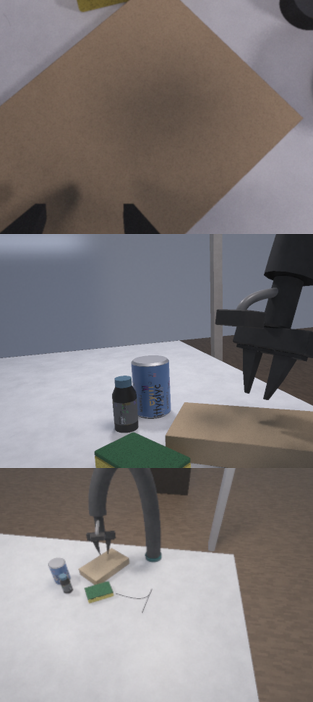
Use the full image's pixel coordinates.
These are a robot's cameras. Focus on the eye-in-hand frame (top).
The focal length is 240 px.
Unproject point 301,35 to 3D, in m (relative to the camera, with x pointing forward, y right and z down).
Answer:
(0.220, 0.112, -0.068)

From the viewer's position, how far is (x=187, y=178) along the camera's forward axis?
148 millimetres

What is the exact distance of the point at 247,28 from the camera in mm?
212

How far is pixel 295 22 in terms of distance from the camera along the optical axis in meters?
0.216

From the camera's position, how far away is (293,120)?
0.165m

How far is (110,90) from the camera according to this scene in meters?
0.144

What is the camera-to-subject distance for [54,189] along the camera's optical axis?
0.131 meters

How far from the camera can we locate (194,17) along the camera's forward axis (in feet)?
0.525

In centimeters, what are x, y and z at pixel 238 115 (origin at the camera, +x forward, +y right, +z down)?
(15.8, 4.6, -0.1)

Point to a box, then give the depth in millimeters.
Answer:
(103, 146), 140 millimeters

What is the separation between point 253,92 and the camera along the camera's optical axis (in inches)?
6.37
